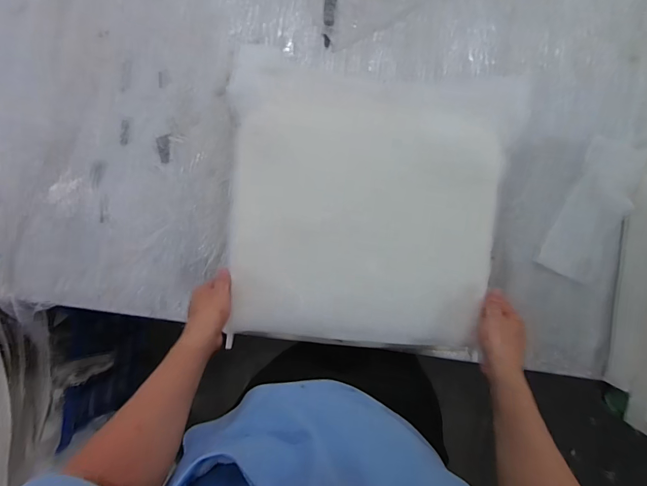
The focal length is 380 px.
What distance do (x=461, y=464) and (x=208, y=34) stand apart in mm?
1533

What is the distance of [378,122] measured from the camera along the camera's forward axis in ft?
2.169

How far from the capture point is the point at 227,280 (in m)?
0.659

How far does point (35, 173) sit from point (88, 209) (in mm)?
117

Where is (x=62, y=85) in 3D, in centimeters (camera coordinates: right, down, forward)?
(-48.6, -29.4, 72.9)

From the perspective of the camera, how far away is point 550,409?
1507mm

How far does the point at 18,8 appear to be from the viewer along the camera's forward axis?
2.359 ft

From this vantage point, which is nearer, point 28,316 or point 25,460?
point 28,316

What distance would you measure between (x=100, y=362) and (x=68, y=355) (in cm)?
8.1

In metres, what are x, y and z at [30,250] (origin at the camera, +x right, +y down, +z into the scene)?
(-0.574, 0.015, 0.763)

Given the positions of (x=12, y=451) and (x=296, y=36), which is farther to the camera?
(x=12, y=451)

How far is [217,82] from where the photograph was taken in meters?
0.722

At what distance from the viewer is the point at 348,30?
70.2 centimetres

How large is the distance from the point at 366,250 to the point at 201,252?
1.065 ft

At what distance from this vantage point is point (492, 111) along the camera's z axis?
0.667m

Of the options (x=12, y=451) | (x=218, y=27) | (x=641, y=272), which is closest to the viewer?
(x=641, y=272)

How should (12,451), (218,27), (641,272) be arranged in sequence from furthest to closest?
(12,451) > (218,27) > (641,272)

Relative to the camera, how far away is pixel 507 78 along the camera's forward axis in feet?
2.252

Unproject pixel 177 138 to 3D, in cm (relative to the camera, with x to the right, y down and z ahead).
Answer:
(-27.9, -19.9, 74.1)

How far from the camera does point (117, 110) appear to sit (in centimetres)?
73.8

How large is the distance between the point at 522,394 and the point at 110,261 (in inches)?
29.62

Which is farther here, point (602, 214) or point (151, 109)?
point (151, 109)

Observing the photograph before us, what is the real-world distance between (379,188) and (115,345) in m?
1.015
